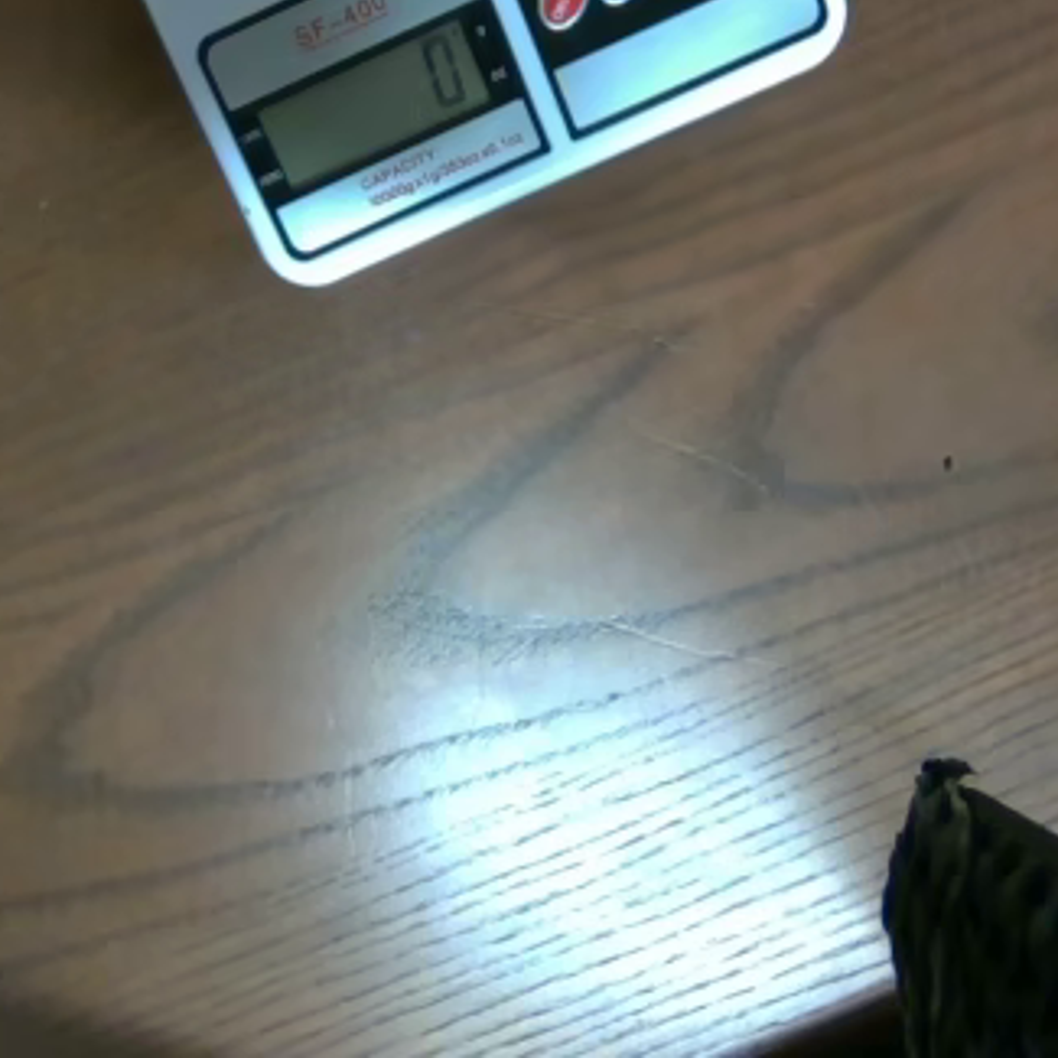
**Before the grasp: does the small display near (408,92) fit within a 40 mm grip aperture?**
Yes.

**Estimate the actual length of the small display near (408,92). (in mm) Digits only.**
51

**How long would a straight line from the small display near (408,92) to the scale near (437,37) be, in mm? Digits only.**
14

